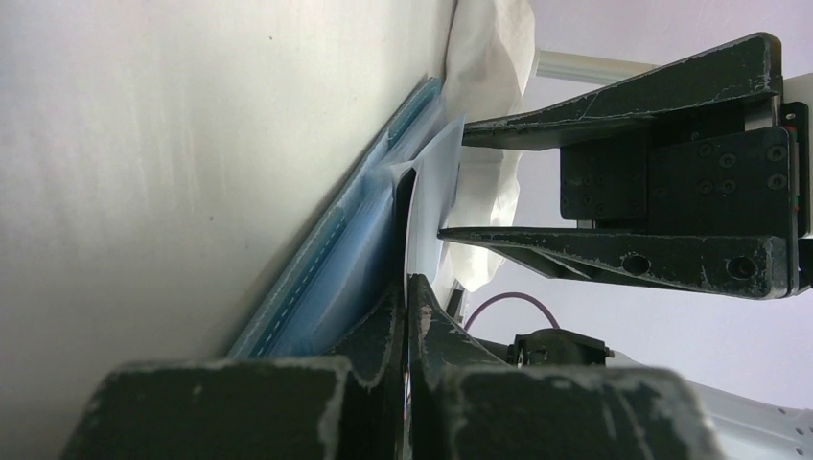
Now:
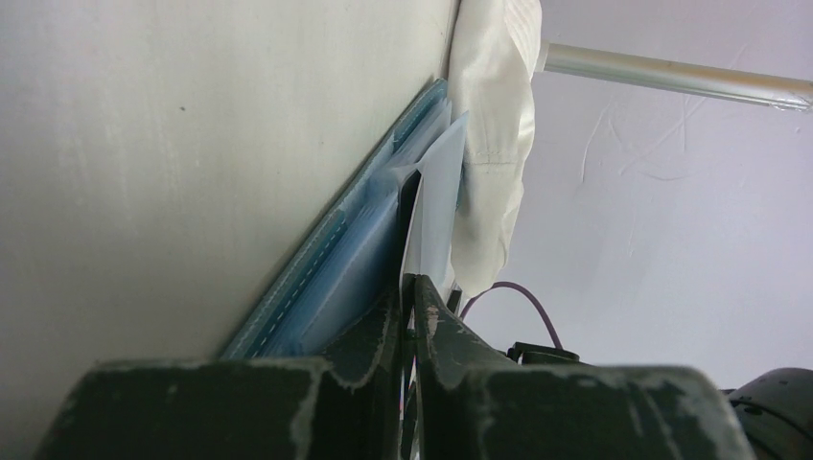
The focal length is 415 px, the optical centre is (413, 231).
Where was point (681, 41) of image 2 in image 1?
[663, 53]
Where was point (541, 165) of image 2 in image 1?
[535, 172]
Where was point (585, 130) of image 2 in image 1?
hidden
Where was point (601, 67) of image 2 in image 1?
[589, 73]
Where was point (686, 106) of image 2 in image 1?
hidden
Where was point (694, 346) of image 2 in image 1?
[692, 347]
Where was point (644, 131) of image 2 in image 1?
hidden
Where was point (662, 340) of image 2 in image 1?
[660, 342]
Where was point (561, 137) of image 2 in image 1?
hidden
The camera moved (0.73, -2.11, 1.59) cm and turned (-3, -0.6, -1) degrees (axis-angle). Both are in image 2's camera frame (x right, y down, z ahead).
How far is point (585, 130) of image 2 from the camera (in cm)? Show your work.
In image 1: hidden, so can't triangulate
Depth: about 56.5 cm
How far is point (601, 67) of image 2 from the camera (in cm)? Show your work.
In image 1: (589, 73)
Lens distortion: small
Without the rotation = (589, 73) rotated by (3, 0.6, 1) degrees = (601, 50)
Shift in y = 50 - 67 = -17 px
Pixels from centre = 50 - 231 = -181 px
Depth = (focal length * move down - pixels from centre * move ahead) / shift = (415 * (-2.11) - (-181) * 1.59) / (-17) = (-875.65 - (-287.79)) / (-17) = -587.86 / (-17) = 34.6 cm
